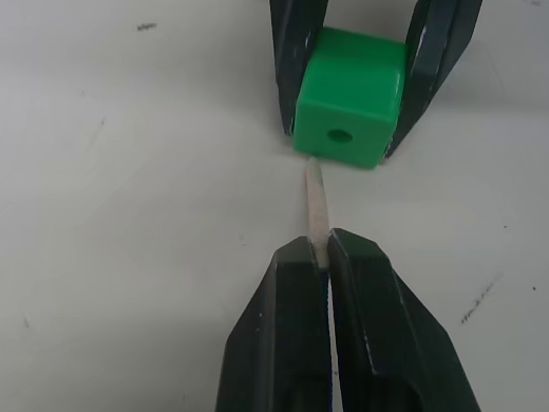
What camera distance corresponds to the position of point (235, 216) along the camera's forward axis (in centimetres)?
13.0

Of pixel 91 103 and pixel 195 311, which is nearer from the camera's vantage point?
pixel 195 311

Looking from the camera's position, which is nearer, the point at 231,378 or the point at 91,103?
the point at 231,378

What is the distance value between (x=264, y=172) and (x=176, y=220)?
0.032 meters

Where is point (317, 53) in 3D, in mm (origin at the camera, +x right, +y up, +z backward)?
(13, 45, -122)

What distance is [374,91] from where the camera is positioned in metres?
0.117

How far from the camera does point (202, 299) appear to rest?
0.391 ft

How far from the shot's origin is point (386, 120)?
115 millimetres

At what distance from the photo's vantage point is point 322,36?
124mm

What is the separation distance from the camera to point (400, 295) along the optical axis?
69 millimetres

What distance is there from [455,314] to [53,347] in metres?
0.115

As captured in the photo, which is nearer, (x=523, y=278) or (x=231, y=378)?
(x=231, y=378)

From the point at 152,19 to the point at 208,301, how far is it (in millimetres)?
117

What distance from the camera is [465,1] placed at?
0.368 feet

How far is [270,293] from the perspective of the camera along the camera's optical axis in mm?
72

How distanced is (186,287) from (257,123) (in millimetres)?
61

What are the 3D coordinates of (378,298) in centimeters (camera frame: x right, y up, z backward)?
(1.7, -1.5, -6.8)

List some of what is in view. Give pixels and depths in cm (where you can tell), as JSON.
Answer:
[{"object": "lace", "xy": [316, 204]}, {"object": "green block", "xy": [352, 111], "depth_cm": 11.6}]
